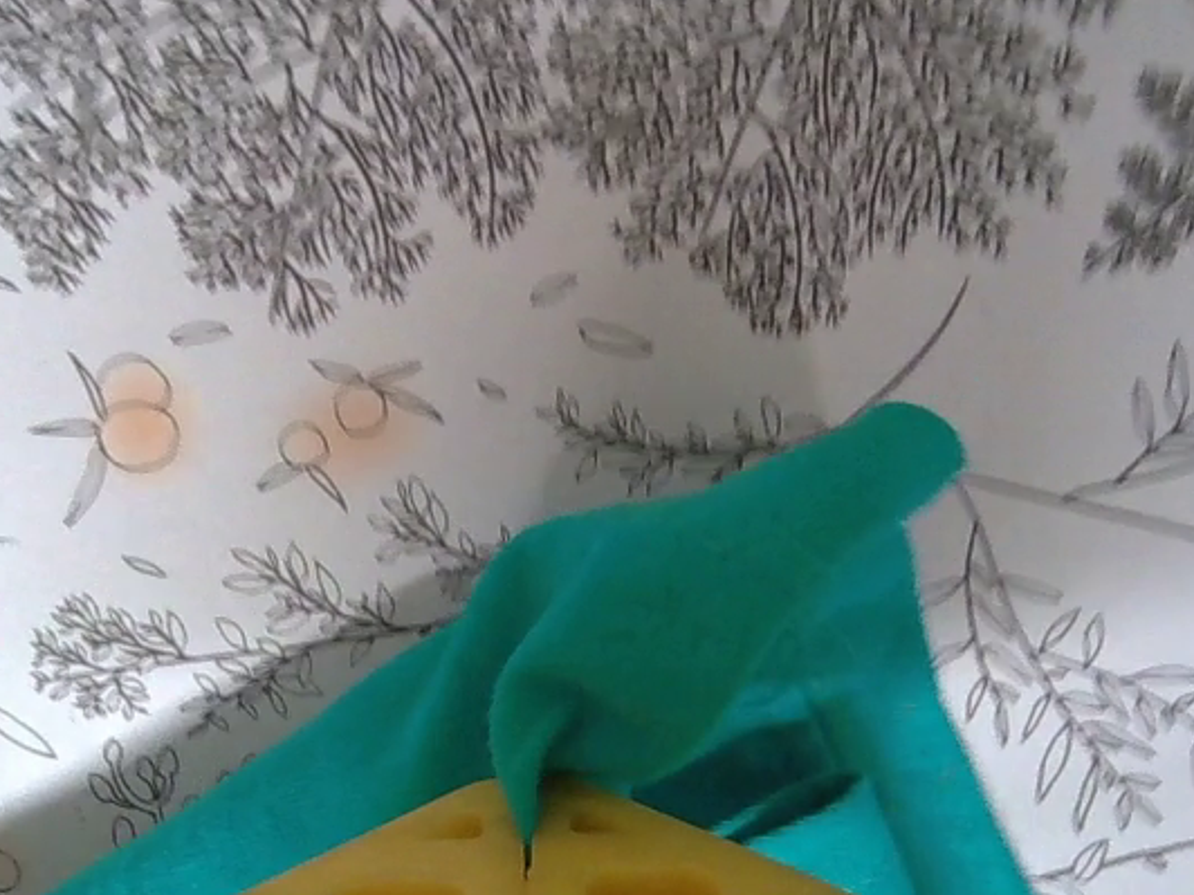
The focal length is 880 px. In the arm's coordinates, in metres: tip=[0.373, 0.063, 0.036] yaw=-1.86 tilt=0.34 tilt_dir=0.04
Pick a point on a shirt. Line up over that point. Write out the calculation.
Shirt: pixel (687, 611)
Going straight down, the gripper lands at: (542, 735)
Offset right in the image ≈ 0.017 m
Offset up in the image ≈ 0.021 m
Image right, in the arm's axes = (cos(yaw), sin(yaw)) = (cos(-1.86), sin(-1.86)) = (-0.285, -0.958)
Image up, in the arm's axes = (-sin(yaw), cos(yaw)) = (0.958, -0.285)
Move = offset right × image right + offset up × image up = 0.017 × (-0.285, -0.958) + 0.021 × (0.958, -0.285) = (0.015, -0.022) m
Target = tip + move = (0.373, 0.063) + (0.015, -0.022) = (0.388, 0.041) m
Distance to move = √(0.015² + (-0.022)²) = 0.027 m
Already lined up (within 0.02 m)? 0.027 ≥ 0.02, so no
